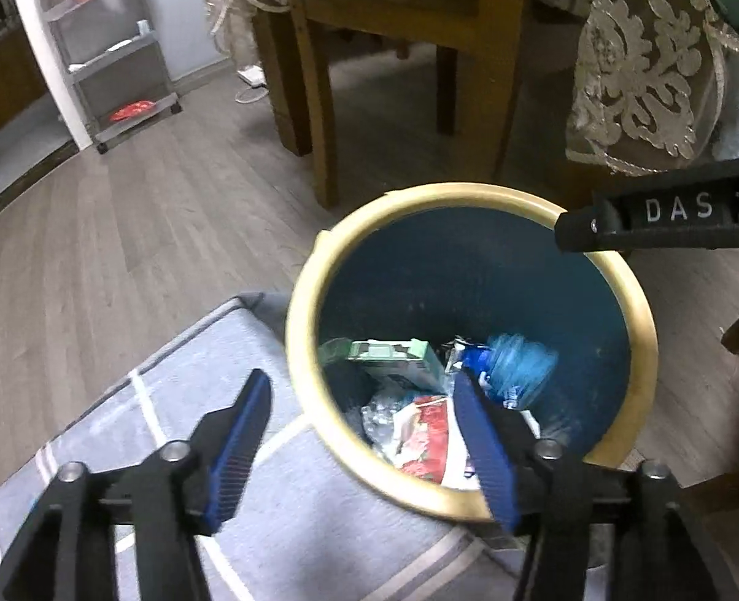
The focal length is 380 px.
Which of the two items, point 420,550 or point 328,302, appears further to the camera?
point 328,302

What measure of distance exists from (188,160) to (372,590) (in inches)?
39.20

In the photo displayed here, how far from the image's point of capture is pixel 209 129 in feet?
3.128

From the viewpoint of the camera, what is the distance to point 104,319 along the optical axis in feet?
1.912

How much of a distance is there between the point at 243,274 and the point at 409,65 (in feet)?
3.251

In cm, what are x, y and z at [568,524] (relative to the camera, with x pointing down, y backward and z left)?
(4.2, -5.5, -3.7)

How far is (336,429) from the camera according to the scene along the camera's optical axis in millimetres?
198

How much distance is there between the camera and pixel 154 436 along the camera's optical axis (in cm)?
23.0

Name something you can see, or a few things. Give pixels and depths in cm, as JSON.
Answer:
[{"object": "grey rug", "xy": [337, 578], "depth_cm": 17.6}, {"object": "wooden chair", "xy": [490, 38], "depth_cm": 26.0}, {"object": "wood floor", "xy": [61, 253], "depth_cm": 71.1}]

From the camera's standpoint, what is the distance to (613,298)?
249mm

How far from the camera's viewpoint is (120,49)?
2.623 ft

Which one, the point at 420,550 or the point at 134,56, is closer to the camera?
the point at 420,550

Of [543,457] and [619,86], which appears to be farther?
[619,86]

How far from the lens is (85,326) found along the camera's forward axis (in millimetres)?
576

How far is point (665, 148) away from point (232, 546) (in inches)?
16.04

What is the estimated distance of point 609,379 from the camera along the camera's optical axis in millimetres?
240

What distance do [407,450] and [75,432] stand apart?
0.982ft

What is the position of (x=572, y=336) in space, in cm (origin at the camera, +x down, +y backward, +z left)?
(3.5, -31.4, -18.8)
